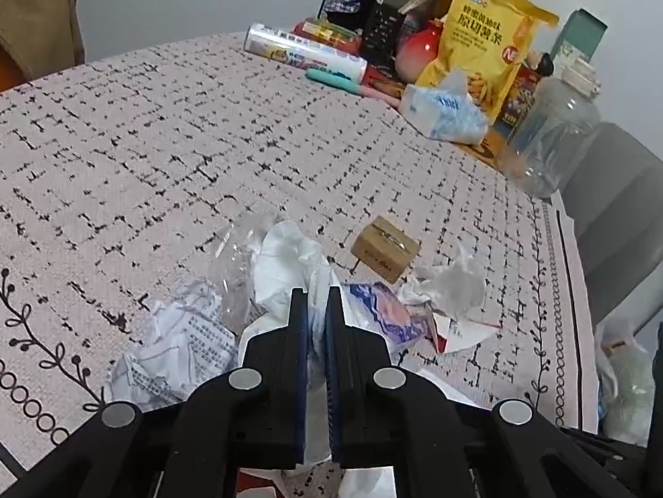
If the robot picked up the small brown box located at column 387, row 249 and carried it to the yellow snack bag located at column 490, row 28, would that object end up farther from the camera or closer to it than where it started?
farther
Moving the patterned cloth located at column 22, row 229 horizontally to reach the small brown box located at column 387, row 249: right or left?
right
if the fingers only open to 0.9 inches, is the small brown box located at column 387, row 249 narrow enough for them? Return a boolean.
false
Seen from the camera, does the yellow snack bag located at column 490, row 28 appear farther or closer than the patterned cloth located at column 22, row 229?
farther
